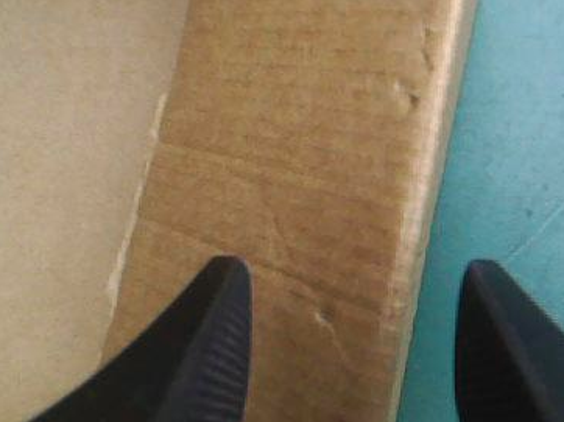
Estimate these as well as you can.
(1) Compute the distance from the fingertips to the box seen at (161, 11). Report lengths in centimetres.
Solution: Roughly 17.0 cm
